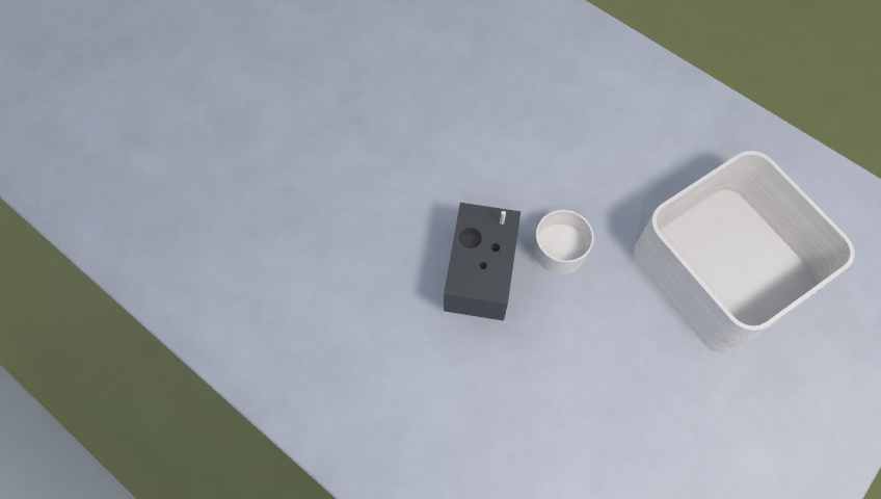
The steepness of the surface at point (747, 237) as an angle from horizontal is 0°.
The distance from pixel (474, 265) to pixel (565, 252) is 0.12 m.
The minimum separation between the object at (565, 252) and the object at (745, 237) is 0.05 m.
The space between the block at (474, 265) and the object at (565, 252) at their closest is 0.02 m.
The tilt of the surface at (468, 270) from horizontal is 0°.
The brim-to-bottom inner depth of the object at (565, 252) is 0.03 m.
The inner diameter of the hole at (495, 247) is 0.01 m.
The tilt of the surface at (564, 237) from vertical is 90°.
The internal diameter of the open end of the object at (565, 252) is 0.06 m.
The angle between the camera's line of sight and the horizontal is 66°.
